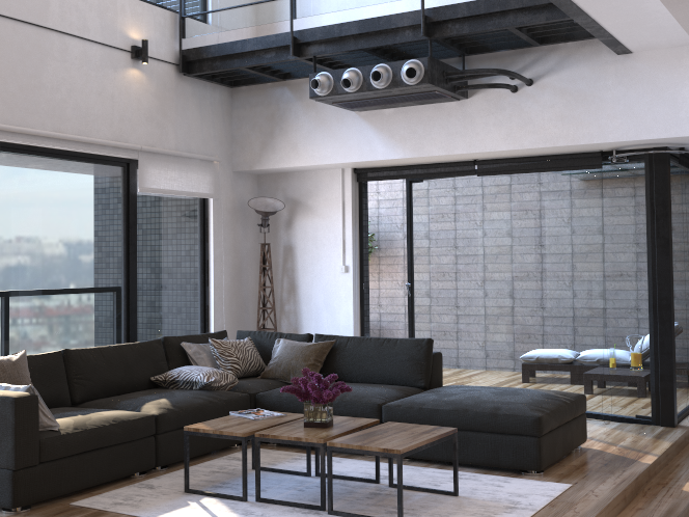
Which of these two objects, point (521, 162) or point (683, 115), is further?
point (521, 162)

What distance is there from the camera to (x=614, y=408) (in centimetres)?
721

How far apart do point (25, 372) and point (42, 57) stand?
7.43 ft

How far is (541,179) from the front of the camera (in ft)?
25.1

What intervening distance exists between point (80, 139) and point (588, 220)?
3.95 meters

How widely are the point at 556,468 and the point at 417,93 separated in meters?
2.84

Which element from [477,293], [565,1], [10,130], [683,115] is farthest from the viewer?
[477,293]

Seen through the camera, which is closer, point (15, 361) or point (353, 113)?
point (15, 361)

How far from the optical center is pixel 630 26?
5.74 meters

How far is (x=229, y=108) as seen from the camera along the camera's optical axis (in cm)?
813

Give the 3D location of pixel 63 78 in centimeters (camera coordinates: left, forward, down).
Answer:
(199, 639, -127)

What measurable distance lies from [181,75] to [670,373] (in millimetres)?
4462

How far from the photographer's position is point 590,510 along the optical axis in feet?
15.1

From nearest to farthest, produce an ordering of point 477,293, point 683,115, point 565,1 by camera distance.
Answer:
point 565,1 → point 683,115 → point 477,293

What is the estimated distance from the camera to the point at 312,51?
6949mm

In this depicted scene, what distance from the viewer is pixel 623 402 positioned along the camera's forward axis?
7.16 metres

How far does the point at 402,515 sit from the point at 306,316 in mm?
4043

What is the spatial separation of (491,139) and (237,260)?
257cm

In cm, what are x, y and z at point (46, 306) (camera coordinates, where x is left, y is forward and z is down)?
(208, 635, 34)

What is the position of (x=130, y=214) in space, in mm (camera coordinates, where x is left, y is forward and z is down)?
(1661, 7057, -341)

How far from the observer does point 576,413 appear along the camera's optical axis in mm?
5901

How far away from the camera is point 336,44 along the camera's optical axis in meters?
6.85

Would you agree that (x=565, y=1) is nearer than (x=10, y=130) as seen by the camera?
Yes
